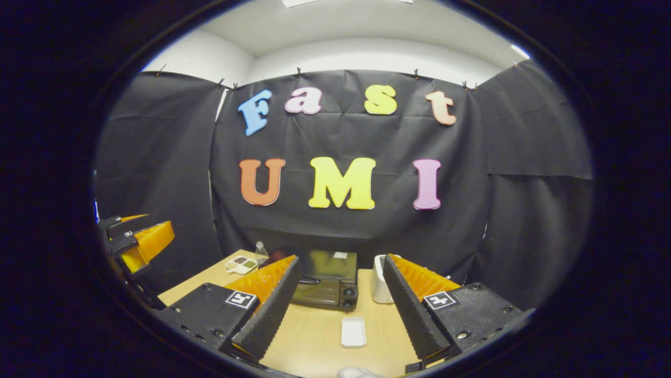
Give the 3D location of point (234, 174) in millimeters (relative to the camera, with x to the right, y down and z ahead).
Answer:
(-652, -131, 899)

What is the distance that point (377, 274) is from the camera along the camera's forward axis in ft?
1.724

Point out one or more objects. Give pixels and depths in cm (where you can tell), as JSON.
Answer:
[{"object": "white dish", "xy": [354, 332]}, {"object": "oven", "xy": [327, 285], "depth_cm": 44.4}]

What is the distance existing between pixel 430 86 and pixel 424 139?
49.3cm

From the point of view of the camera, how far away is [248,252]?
85.7 centimetres

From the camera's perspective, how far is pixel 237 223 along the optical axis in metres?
0.908

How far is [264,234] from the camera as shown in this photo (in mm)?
896

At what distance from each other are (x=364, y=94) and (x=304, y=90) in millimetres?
379

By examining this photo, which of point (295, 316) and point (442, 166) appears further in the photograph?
point (442, 166)

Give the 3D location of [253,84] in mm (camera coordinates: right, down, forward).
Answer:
(-606, -881, 833)

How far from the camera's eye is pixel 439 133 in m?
0.775

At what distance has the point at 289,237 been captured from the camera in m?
0.876

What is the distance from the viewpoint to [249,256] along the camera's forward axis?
2.595 ft

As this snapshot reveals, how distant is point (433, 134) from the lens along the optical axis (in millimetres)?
782

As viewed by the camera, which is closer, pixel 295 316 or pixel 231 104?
pixel 295 316

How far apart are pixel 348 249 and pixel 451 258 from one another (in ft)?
2.112

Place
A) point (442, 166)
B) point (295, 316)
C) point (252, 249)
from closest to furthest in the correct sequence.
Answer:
point (295, 316), point (442, 166), point (252, 249)

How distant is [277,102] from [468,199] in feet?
4.446
